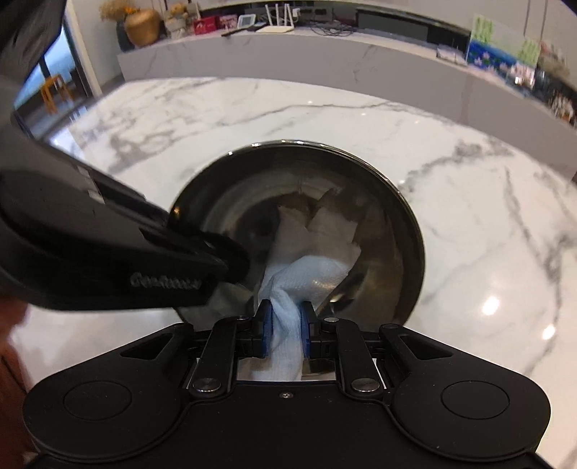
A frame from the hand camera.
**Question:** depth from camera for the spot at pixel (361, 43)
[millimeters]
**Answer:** roughly 970 mm

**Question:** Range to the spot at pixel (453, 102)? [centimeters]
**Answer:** roughly 96.5 cm

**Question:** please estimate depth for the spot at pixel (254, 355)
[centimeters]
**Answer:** roughly 9.3 cm

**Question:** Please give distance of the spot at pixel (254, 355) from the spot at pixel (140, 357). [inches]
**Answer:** roughly 1.6 in

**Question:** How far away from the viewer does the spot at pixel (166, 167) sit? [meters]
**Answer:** roughly 0.295 m

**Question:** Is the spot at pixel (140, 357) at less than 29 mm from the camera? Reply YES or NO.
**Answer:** NO

